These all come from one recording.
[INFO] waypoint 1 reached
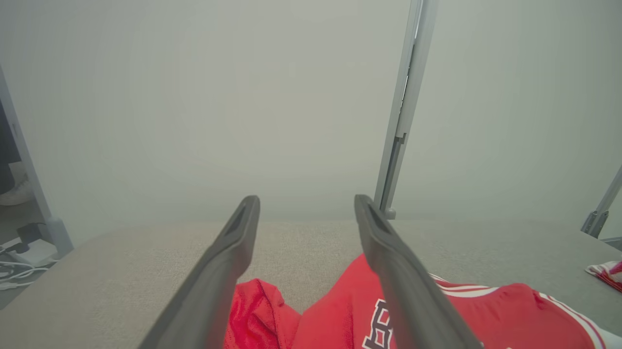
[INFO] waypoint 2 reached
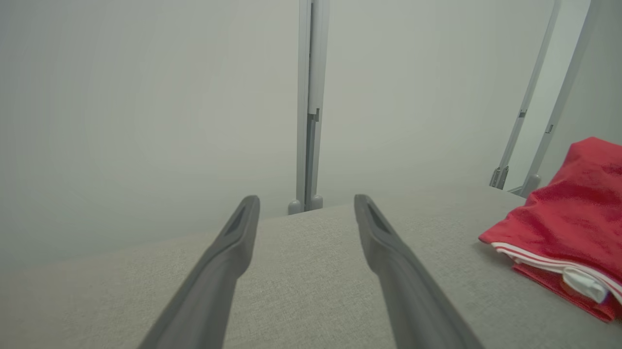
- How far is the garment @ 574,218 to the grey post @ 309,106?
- roughly 0.540 meters
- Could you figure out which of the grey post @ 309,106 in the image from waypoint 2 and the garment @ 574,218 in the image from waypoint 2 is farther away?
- the grey post
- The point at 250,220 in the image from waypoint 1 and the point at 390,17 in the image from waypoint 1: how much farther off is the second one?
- roughly 0.493 meters
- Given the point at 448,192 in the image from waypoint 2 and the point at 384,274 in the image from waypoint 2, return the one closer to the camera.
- the point at 384,274 in the image from waypoint 2
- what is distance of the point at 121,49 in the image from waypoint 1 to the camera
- roughly 0.521 meters
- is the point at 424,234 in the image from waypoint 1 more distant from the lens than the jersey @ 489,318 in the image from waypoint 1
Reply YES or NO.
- YES
